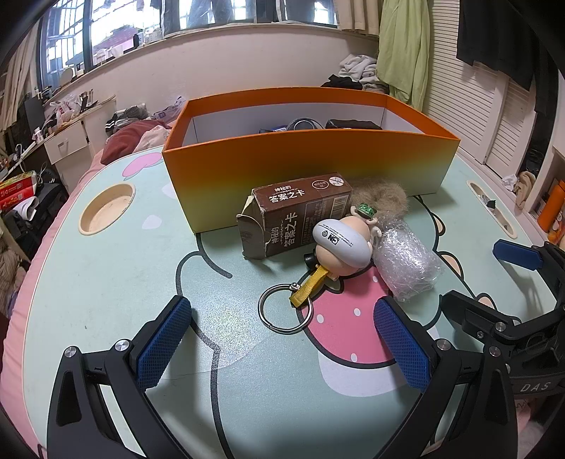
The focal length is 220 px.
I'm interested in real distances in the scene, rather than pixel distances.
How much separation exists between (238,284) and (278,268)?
2.6 centimetres

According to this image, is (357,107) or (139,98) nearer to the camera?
(357,107)

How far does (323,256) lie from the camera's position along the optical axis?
0.110 metres

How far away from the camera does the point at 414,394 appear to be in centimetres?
7.5

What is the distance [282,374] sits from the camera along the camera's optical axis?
9.0 centimetres

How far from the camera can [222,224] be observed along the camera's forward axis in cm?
14.7

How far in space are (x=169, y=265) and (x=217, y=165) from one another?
73mm

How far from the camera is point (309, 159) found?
0.397 ft

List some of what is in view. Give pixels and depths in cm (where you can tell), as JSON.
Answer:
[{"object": "orange box", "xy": [307, 166], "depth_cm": 12.5}, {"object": "furry brown ball", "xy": [385, 196], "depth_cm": 13.3}, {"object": "doll keychain", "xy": [341, 242], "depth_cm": 10.2}, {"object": "metal ring", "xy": [284, 309]}, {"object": "brown card box", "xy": [300, 212], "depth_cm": 11.4}]

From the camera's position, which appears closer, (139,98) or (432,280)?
(432,280)

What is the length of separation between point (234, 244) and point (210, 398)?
9.6cm

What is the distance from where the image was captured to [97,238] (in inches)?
5.74

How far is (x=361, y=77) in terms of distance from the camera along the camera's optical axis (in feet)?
3.410

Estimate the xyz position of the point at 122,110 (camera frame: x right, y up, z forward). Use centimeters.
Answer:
(-101.1, 80.8, 92.9)

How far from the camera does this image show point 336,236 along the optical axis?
104 mm

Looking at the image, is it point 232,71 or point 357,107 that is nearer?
point 357,107

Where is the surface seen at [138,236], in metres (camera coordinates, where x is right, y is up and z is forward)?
(-0.113, 0.001, 0.148)

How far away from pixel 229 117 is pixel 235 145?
4.83 inches
